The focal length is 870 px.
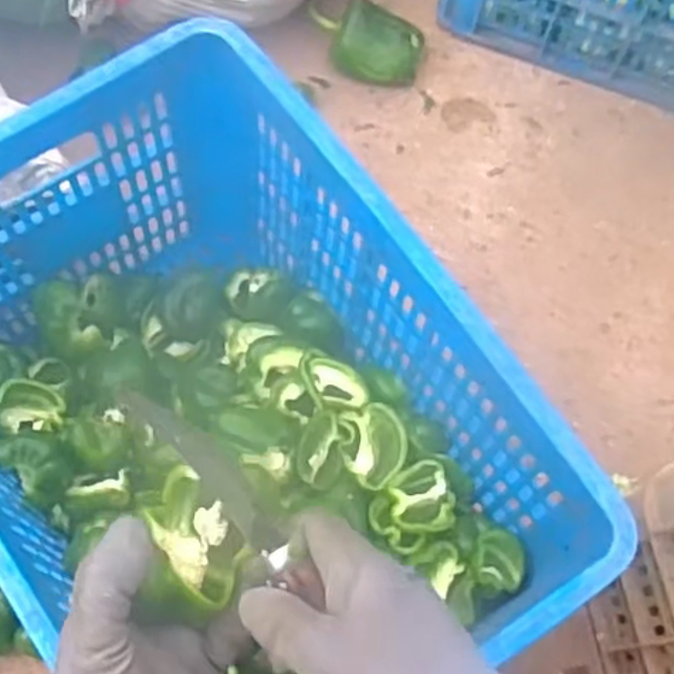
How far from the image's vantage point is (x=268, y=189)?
0.788 metres

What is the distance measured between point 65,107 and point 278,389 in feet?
0.937

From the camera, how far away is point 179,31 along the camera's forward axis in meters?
0.683

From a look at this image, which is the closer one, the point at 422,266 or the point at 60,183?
the point at 422,266

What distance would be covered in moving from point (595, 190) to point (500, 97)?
0.152m

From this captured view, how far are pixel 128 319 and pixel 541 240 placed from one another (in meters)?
0.450

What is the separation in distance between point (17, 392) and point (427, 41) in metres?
0.625

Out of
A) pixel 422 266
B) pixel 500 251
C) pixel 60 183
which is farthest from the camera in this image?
pixel 500 251

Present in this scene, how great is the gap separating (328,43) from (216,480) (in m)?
0.524

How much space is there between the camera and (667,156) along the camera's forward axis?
1014 millimetres

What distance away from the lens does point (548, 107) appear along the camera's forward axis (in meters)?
1.037

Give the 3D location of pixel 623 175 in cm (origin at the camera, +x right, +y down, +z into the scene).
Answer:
(31.2, -17.2, 100.9)

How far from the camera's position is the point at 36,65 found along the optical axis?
968 mm

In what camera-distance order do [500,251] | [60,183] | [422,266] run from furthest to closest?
[500,251] > [60,183] > [422,266]

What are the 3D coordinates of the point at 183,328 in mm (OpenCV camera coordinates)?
(-148, -6, 834)

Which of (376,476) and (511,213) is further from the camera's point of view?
(511,213)

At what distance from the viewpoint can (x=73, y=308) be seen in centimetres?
77.3

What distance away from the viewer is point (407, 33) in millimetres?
1005

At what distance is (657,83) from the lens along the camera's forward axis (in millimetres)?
1014

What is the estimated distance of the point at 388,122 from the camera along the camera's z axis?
3.316ft

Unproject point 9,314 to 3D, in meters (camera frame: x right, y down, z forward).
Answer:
(-0.317, -0.021, 0.826)

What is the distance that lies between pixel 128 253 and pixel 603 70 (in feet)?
1.852

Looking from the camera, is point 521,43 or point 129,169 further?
point 521,43
